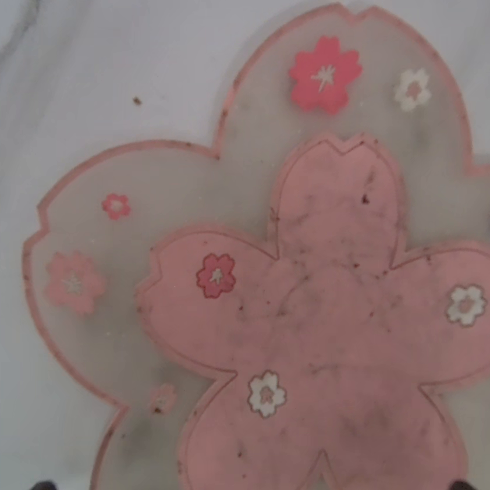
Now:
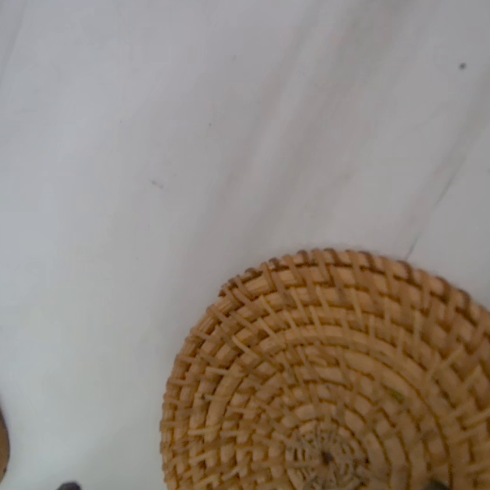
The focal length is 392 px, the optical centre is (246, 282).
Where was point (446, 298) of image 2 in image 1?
out of view
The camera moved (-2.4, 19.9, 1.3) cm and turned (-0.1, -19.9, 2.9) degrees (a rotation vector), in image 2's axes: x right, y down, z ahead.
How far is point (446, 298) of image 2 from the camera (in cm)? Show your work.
Same point in image 1: out of view, so can't triangulate
Depth ≈ 9.6 cm
